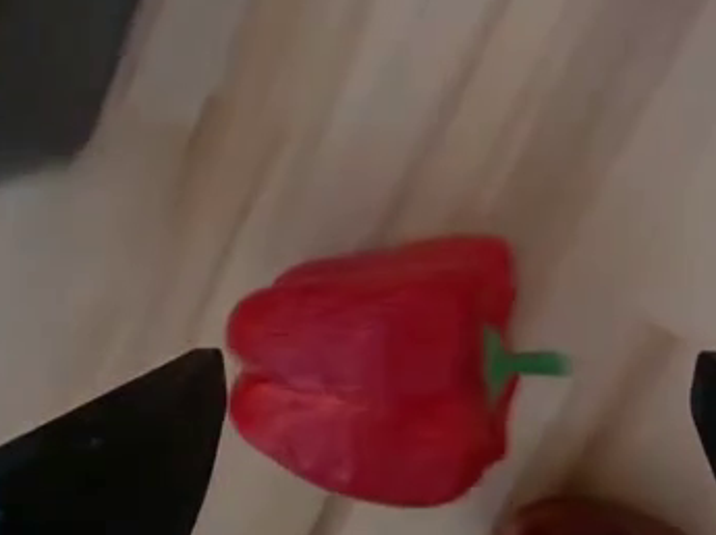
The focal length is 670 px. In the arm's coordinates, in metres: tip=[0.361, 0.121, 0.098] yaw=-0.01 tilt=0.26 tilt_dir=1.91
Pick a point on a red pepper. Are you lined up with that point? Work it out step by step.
Red pepper: pixel (374, 368)
Spot straight below the gripper: (473, 327)
Error right in the picture ≈ -0.022 m
Error up in the picture ≈ -0.008 m
Picture right, in the arm's axes = (cos(yaw), sin(yaw)) = (cos(-0.01), sin(-0.01)) = (1.000, -0.010)
Picture up, in the arm's axes = (-sin(yaw), cos(yaw)) = (0.010, 1.000)
Move = error right · picture right + error up · picture up = -0.022 · (1.000, -0.010) + (-0.008) · (0.010, 1.000) = (-0.022, -0.008) m
Target = tip + move = (0.361, 0.121) + (-0.022, -0.008) = (0.339, 0.113) m
Length of the move = √((-0.022)² + (-0.008)²) = 0.023 m
Lined up (within 0.02 m)? 0.023 ≥ 0.02, so no
